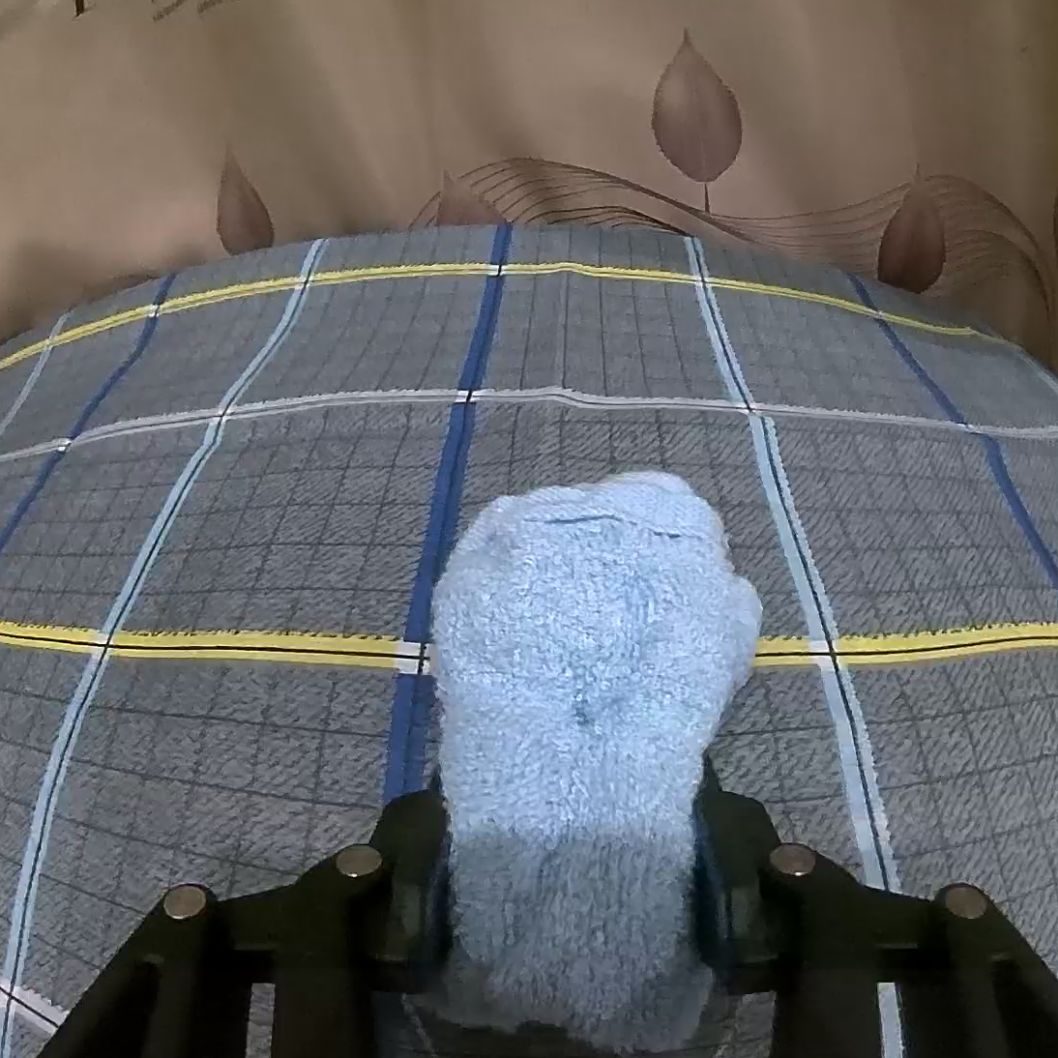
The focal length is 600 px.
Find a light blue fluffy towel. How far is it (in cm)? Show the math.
Pixel: (588, 676)
Edges: (440, 736), (701, 771)
Size in pixels = sqrt((701 - 440)**2 + (771 - 736)**2) = 263 px
Actual size ~ 4.4 cm
Depth = focal length * actual size / size in pixels = 600 * 4.4 / 263 = 10.0 cm
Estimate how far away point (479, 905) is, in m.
0.080
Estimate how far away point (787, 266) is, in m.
0.292
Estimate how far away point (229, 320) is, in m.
0.248
